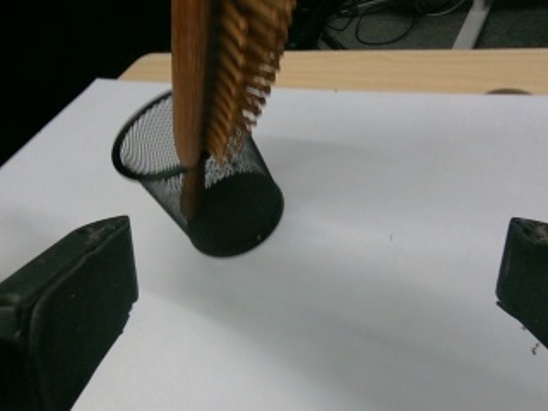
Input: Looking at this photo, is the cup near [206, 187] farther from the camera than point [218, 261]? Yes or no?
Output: no
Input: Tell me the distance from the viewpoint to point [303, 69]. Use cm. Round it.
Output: Looks like 44 centimetres.
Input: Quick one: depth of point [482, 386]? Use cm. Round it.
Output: The depth is 18 centimetres.
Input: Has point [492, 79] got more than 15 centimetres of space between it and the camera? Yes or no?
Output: yes
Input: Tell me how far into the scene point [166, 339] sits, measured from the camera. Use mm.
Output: I'd estimate 255 millimetres.
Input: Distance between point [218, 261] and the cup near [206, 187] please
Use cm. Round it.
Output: Around 8 centimetres.
